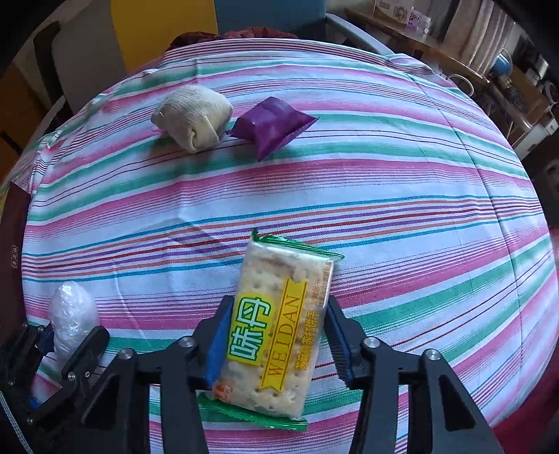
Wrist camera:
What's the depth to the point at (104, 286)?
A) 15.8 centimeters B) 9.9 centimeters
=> A
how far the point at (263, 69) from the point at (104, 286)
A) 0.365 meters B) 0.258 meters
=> A
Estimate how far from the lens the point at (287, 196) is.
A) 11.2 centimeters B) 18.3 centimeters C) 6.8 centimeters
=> B
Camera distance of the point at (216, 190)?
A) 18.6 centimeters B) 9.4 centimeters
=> A
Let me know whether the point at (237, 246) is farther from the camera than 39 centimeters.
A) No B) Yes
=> A
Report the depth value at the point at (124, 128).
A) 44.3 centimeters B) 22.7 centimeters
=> B
